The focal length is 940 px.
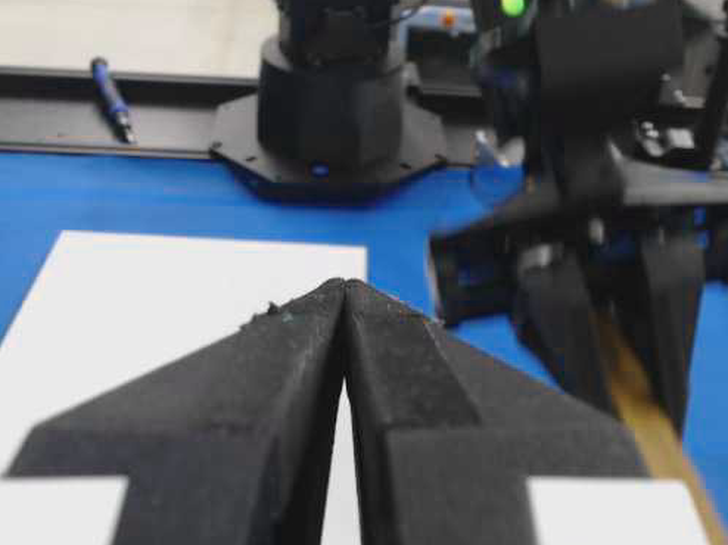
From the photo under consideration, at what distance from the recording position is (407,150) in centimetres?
83.0

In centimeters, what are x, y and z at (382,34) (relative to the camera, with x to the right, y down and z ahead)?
(1.4, -18.5, 73.0)

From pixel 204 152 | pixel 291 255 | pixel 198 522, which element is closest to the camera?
pixel 198 522

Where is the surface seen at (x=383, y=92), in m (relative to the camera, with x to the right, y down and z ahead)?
(0.016, -0.148, 0.772)

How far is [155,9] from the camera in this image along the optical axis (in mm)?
2984

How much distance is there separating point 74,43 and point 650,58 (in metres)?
2.592

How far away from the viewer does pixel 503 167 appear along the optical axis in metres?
0.836

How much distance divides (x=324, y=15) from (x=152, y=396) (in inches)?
26.04

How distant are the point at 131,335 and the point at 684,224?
0.945 ft

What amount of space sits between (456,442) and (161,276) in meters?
0.620

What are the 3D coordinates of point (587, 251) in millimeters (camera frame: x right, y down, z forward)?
(90, -9, 381)

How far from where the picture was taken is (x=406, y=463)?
0.064 meters

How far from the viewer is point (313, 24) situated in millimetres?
712

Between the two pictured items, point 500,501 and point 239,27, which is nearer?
point 500,501

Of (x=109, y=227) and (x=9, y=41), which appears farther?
(x=9, y=41)

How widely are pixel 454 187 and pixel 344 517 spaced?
0.394 m

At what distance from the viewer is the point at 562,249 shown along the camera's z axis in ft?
1.262

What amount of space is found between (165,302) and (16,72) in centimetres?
43.9

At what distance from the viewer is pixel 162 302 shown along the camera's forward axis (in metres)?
0.639

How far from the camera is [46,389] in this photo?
0.382ft

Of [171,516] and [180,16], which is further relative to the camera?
[180,16]

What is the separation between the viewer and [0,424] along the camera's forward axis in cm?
10.4

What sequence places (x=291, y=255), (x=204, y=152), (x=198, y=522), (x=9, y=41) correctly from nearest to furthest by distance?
(x=198, y=522) < (x=291, y=255) < (x=204, y=152) < (x=9, y=41)
